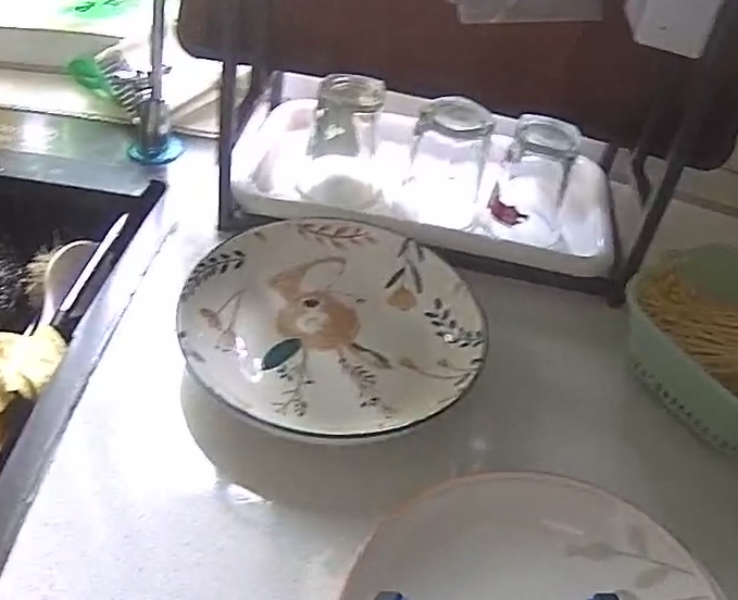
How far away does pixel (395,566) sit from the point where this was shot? From where the picture was taken, pixel (395,566) is about 362 mm away.
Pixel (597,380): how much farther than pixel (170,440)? The difference in camera distance, pixel (597,380) minus pixel (170,440), is 72 mm.
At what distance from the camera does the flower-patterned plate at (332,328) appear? The picture puts the flower-patterned plate at (332,328) at a depth of 513 mm.
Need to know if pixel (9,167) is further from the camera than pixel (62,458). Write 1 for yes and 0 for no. 1
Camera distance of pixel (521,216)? The z-distance from the camera to pixel (521,216) is 587 mm.
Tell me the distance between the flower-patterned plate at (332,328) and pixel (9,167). In the real scene, the flower-patterned plate at (332,328) and pixel (9,167) are separated by 322 mm, point to point.
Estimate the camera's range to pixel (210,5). Judging by eye, pixel (210,5) is 564 mm from the camera.
